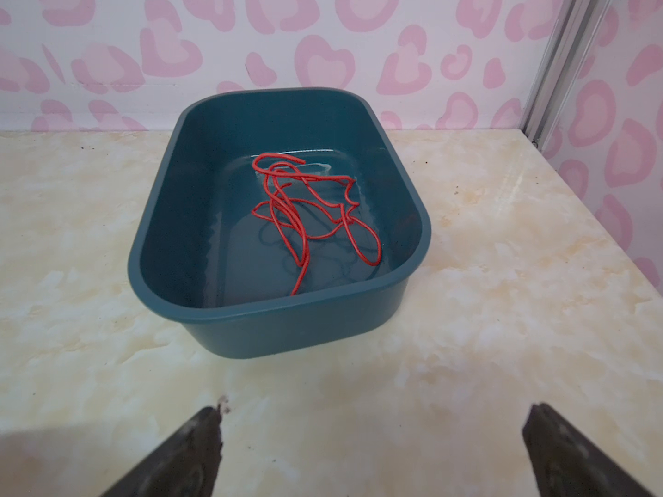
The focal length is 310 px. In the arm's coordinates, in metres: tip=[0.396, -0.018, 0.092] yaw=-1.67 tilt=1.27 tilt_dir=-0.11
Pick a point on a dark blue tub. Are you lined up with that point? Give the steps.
Dark blue tub: at (214, 271)
Going straight down, the gripper lands at: (366, 488)
Offset right in the image ≈ -0.114 m
Offset up in the image ≈ 0.122 m
Image right, in the arm's axes = (cos(yaw), sin(yaw)) = (cos(-1.67), sin(-1.67)) = (-0.099, -0.995)
Image up, in the arm's axes = (-sin(yaw), cos(yaw)) = (0.995, -0.099)
Move = offset right * image right + offset up * image up = -0.114 * (-0.099, -0.995) + 0.122 * (0.995, -0.099) = (0.133, 0.101) m
New position = tip + move = (0.396, -0.018) + (0.133, 0.101) = (0.529, 0.083) m
Length of the move = sqrt(0.133^2 + 0.101^2) = 0.167 m
Lined up (within 0.02 m)? 0.167 >= 0.02, so no
